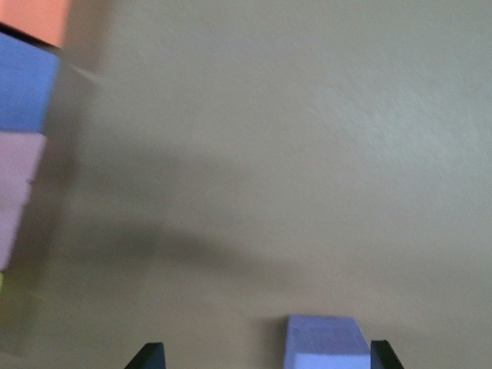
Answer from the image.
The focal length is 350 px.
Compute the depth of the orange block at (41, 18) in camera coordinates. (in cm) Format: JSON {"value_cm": 23.0}
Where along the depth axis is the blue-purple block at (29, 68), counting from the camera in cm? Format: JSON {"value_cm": 23.4}
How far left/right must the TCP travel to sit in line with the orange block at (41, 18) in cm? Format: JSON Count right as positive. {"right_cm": -15.4}
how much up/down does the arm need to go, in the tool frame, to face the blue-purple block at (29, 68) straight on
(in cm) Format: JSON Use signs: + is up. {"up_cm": 15.2}
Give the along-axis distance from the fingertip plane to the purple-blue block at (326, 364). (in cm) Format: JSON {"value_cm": 9.3}
